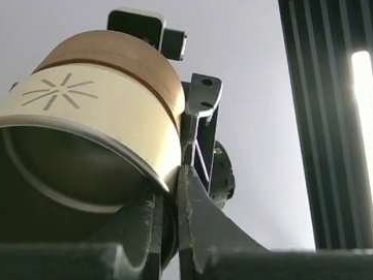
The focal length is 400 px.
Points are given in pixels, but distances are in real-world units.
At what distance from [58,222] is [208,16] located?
2.369 feet

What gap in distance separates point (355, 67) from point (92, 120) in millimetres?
3229

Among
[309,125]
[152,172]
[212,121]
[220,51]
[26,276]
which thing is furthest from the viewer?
[309,125]

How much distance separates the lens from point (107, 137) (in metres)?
0.107

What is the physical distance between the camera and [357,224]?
3.353 meters

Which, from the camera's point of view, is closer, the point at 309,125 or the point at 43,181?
the point at 43,181

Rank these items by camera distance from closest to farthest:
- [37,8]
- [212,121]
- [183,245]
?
1. [183,245]
2. [212,121]
3. [37,8]

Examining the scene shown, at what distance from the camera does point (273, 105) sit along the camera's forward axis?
0.878 meters

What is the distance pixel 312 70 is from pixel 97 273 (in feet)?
12.247

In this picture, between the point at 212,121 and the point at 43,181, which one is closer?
the point at 43,181

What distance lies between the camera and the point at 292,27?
12.344 ft

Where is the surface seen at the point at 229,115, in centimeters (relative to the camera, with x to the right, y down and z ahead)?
(8.6, -5.4, 83.9)

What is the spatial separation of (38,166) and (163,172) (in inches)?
2.44

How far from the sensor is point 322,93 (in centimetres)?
339.9

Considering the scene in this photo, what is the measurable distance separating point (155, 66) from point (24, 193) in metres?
0.069

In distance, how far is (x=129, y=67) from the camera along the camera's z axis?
14.1 cm

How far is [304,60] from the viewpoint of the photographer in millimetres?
3638

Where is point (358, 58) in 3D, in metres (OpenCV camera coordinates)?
(1.277, -0.615, 3.008)

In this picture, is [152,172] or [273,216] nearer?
[152,172]

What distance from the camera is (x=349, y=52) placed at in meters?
3.130

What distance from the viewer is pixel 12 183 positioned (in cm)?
14.8

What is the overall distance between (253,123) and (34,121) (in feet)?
2.557

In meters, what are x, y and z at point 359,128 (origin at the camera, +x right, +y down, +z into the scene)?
(1.356, -0.096, 3.200)
